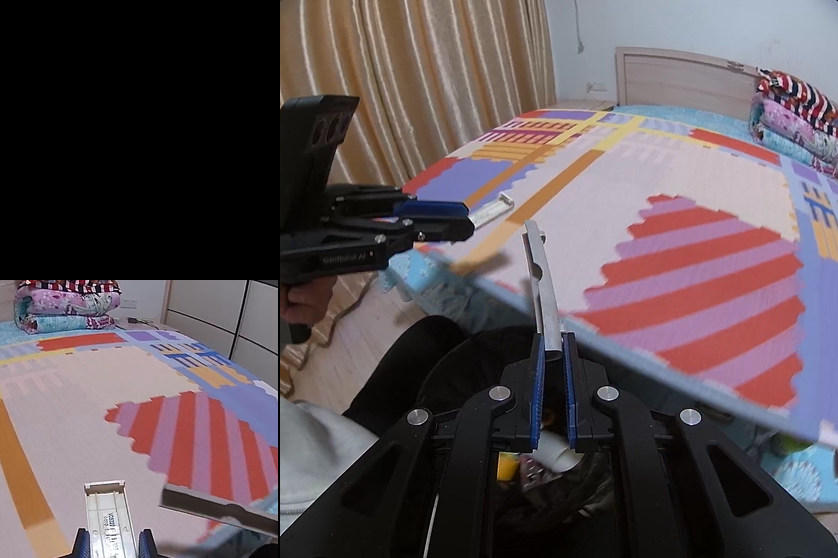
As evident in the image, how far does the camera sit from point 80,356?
446mm

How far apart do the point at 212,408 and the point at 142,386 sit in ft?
0.35

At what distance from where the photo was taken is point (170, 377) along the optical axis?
423mm

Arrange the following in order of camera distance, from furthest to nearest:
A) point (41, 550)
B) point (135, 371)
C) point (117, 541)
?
point (135, 371) > point (41, 550) > point (117, 541)

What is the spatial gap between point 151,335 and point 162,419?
37.0cm

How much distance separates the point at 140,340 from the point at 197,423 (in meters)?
0.31

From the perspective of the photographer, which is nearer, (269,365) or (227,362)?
(227,362)

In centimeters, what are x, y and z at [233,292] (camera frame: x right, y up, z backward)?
(76.2, 104.9, -182.5)

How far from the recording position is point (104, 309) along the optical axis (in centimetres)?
169.7

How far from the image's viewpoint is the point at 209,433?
309 mm

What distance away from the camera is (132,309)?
230.8 centimetres

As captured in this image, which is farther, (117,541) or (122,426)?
(122,426)

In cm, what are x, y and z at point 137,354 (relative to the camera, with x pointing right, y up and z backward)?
(-0.2, 12.5, -48.9)

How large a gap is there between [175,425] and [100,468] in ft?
0.38

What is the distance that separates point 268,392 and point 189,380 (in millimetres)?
174

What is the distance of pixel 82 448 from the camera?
25.0 cm

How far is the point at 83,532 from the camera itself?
10.7 centimetres

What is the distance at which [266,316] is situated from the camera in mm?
1656

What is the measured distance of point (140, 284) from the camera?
2.20m

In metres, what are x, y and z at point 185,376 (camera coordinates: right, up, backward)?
(0.079, 0.074, -0.438)

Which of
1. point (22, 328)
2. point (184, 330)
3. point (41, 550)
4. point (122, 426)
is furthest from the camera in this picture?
point (184, 330)

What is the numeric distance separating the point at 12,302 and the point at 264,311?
1.86 metres
